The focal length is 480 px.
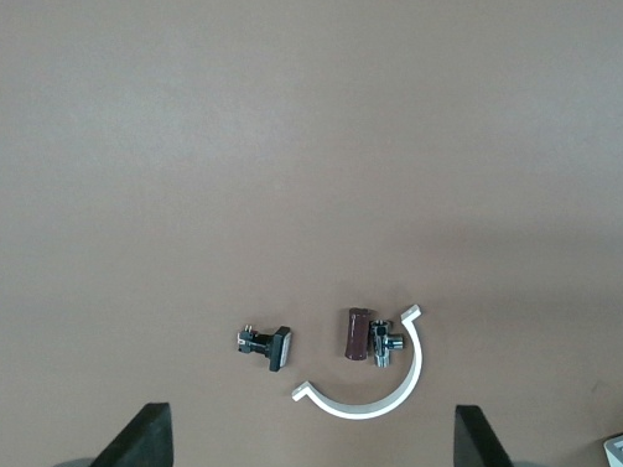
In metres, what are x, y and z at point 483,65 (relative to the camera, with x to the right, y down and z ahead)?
(0.206, -0.201, 0.566)

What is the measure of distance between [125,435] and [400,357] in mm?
528

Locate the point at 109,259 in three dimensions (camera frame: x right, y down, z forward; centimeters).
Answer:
(-25.4, 3.3, 62.2)

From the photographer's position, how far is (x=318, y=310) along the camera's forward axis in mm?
616

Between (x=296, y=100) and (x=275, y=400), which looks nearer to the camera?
(x=296, y=100)

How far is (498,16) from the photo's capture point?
558 mm

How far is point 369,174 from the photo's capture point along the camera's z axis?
23.23 inches

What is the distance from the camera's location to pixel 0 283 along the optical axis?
633 mm

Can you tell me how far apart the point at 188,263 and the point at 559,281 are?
18.68 inches

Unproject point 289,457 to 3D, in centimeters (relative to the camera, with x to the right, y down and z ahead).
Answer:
(-3.0, 30.6, 64.5)

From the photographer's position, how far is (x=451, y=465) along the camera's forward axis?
635mm

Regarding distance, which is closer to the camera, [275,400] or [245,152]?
[245,152]

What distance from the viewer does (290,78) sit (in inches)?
22.85

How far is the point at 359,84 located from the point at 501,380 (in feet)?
1.387

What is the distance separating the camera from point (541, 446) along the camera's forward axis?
0.626m

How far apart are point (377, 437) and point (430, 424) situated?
0.074 m

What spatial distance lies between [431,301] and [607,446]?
1.019 ft

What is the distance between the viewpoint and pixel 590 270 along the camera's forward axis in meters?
0.591

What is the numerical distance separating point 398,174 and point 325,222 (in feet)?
0.355

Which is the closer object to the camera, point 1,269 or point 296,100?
point 296,100

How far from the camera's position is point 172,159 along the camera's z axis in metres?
0.601
